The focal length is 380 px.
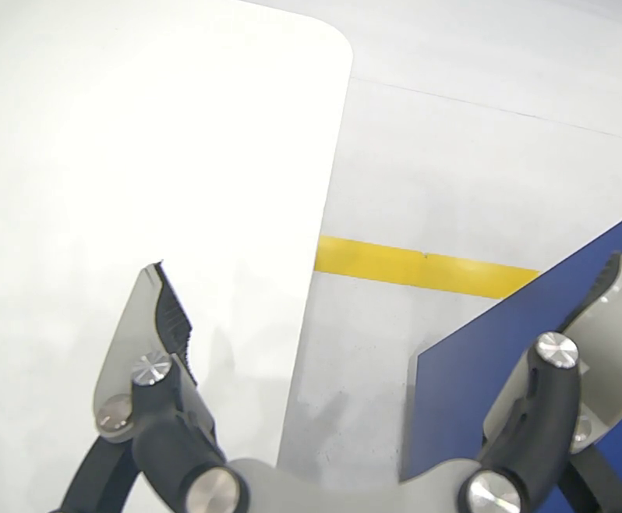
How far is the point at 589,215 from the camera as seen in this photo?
3.568 ft

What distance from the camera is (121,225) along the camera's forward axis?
24.6 centimetres

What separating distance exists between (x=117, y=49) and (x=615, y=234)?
42.6cm

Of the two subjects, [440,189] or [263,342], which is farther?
[440,189]

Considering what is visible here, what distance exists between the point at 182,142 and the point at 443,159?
1.059 metres

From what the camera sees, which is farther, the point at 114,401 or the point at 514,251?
the point at 514,251

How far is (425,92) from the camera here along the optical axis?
4.258 feet

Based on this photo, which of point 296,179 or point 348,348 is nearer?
point 296,179

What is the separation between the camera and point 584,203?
110.9 cm

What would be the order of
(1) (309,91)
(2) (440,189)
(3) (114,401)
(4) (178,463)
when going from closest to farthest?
(4) (178,463) → (3) (114,401) → (1) (309,91) → (2) (440,189)

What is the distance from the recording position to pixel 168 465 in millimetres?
71

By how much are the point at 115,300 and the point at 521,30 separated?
195.3 cm

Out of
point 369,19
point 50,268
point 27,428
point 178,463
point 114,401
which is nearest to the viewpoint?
point 178,463

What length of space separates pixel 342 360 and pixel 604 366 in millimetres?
865

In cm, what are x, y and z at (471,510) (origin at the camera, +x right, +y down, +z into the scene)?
(2.4, 3.9, 5.3)

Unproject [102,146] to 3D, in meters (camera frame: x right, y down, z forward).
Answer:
(-0.142, -0.075, 0.271)

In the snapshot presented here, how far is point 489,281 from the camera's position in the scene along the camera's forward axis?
39.50 inches

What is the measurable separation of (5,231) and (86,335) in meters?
0.087

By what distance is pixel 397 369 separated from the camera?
0.895 m

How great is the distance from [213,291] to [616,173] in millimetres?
1525

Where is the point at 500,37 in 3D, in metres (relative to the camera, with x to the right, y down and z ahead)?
(0.806, -0.959, 1.463)

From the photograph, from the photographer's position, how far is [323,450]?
0.829 meters

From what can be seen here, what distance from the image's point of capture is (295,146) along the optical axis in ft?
0.924
